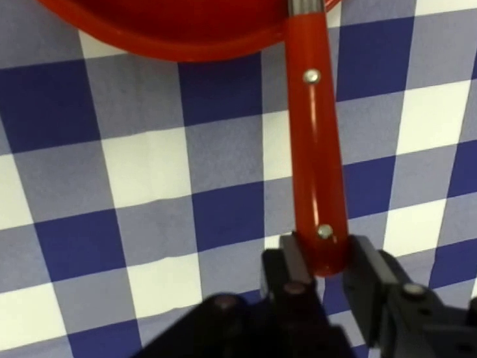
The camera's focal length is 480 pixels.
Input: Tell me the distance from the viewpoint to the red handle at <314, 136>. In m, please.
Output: 0.158 m or so.
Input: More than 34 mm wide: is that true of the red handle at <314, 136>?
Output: No.
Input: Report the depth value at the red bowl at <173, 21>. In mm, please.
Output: That's 202 mm.
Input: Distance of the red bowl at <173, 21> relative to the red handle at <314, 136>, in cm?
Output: ~8.8 cm
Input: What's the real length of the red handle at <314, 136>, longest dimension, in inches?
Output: About 3.5 in, I think.
